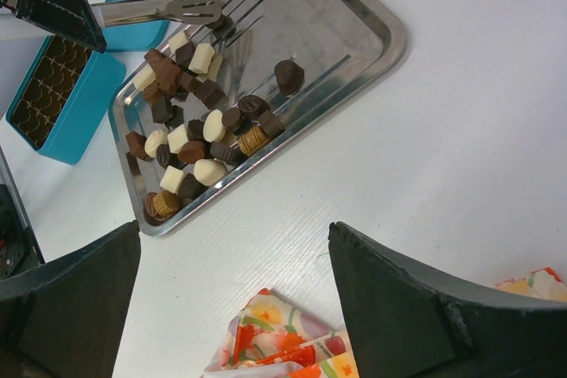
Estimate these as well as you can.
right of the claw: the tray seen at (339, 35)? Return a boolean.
True

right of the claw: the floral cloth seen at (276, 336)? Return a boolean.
True

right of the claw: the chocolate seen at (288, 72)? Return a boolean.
True

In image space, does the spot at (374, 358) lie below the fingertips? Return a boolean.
True.

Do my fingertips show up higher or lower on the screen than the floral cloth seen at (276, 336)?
The fingertips are higher in the picture.

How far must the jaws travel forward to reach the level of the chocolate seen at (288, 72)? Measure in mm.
Depth-wise, along the approach, the chocolate seen at (288, 72) lies in front of the fingers by 229 mm.

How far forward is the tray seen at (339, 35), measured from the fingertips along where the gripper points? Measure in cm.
Along the gripper's pointing direction, the tray seen at (339, 35) lies ahead of the fingertips by 25.7 cm.

